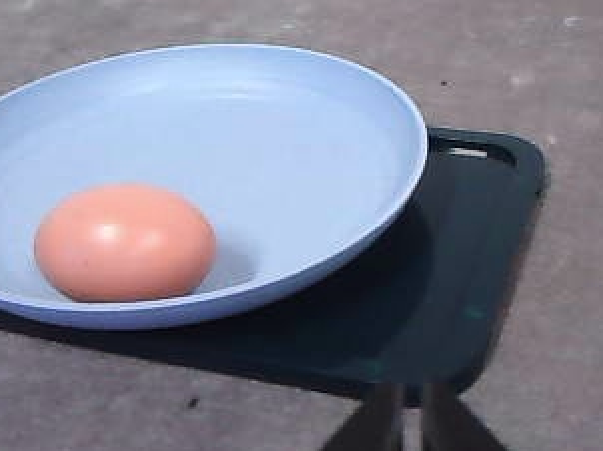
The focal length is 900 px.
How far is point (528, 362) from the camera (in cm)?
29.7
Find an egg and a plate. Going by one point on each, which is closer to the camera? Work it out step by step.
Egg: at (126, 240), depth ~ 28.8 cm
Plate: at (322, 142), depth ~ 39.8 cm
Compare the depths: 28.8 < 39.8
Answer: egg
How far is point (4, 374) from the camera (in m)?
0.30
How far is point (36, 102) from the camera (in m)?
0.40
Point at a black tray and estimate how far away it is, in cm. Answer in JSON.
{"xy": [452, 280], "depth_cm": 32.7}
